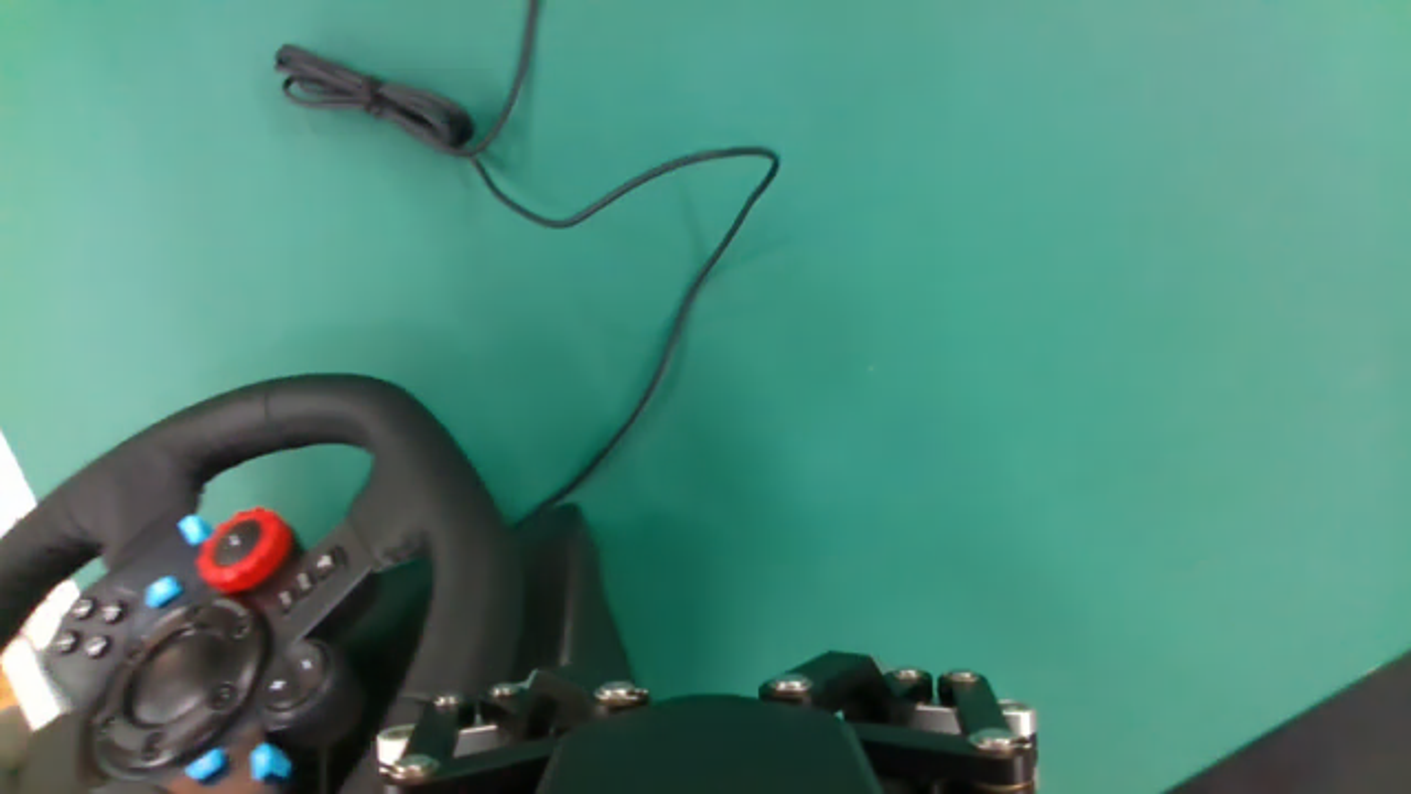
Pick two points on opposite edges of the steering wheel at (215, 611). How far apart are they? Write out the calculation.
Real span ~ 18.9 cm
Endpoints: (64, 693), (474, 473)
Span in pixels = sqrt((474 - 64)**2 + (693 - 473)**2) = 465 px
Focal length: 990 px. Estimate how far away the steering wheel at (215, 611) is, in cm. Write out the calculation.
Depth = focal length * real span / span in pixels = 990 * 18.9 / 465 = 40.2 cm
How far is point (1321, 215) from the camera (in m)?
0.499
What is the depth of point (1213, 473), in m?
0.511
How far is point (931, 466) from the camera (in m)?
0.519
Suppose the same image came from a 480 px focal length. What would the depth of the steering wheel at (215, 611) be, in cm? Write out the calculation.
Depth = focal length * real span / span in pixels = 480 * 18.9 / 465 = 19.5 cm
